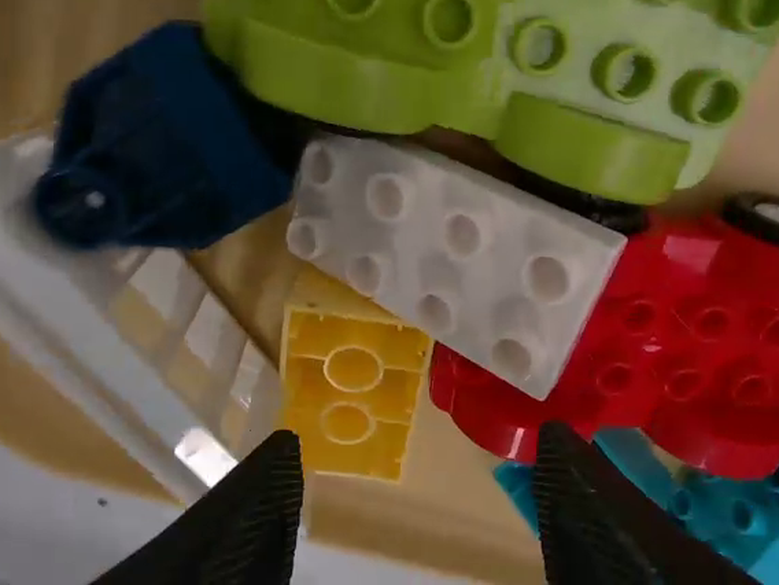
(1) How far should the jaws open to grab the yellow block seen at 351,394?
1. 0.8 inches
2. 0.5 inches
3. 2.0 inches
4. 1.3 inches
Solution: 4
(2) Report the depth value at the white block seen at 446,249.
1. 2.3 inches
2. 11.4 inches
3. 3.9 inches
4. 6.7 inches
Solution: 3
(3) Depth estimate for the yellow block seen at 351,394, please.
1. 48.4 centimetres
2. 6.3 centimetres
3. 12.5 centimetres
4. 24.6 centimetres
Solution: 3
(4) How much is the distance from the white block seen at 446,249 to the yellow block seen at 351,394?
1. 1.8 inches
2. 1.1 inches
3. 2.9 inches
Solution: 1
